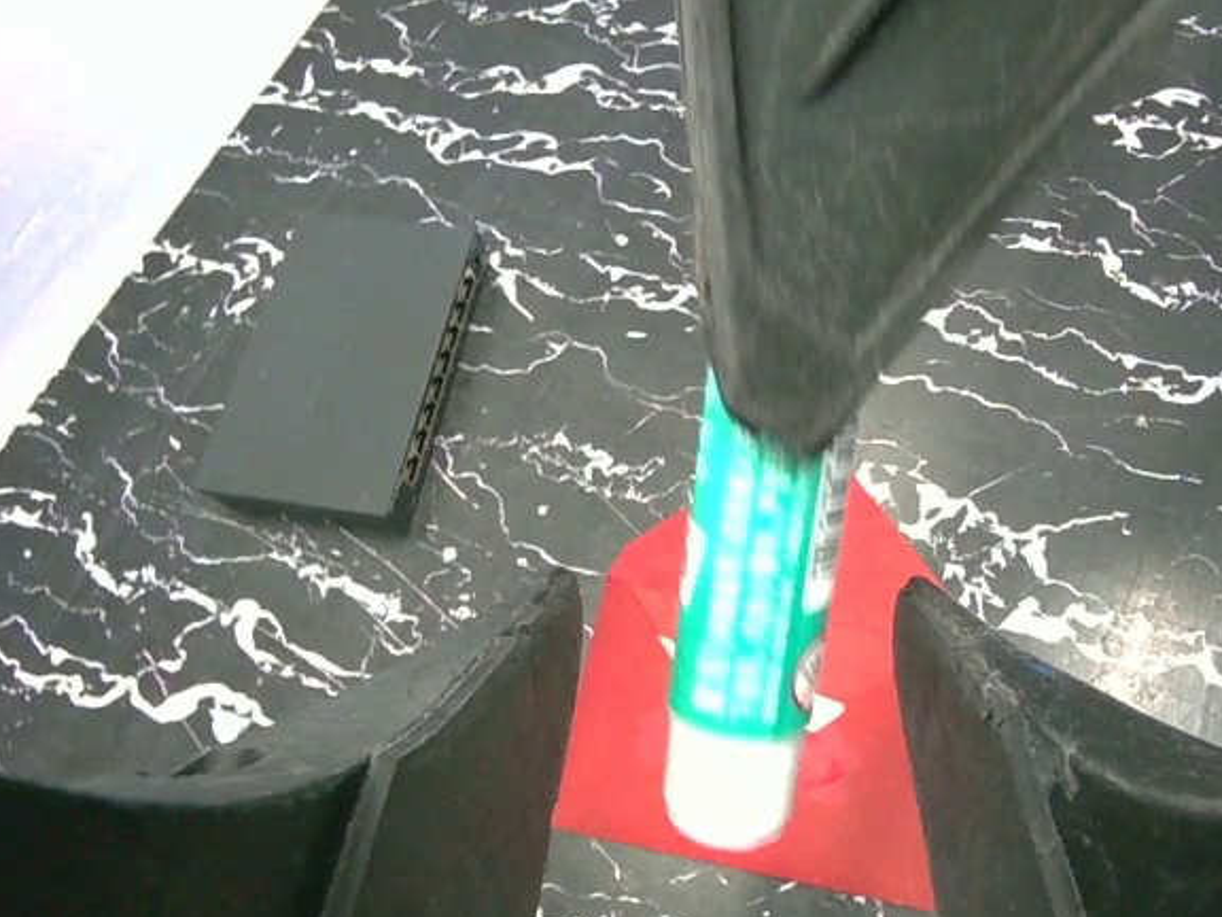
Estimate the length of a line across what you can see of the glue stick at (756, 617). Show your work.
Real size: about 1.8 cm
Opposite edges: (681, 607), (824, 626)
Size in pixels = sqrt((824 - 681)^2 + (626 - 607)^2) = 144 px
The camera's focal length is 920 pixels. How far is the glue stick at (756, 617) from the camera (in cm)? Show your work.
Distance = focal length * real size / size in pixels = 920 * 1.8 / 144 = 11.5 cm
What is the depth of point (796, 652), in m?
0.111
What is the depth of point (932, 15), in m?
0.088
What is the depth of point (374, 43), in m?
0.558
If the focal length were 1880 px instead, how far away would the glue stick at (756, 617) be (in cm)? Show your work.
Distance = focal length * real size / size in pixels = 1880 * 1.8 / 144 = 23.5 cm
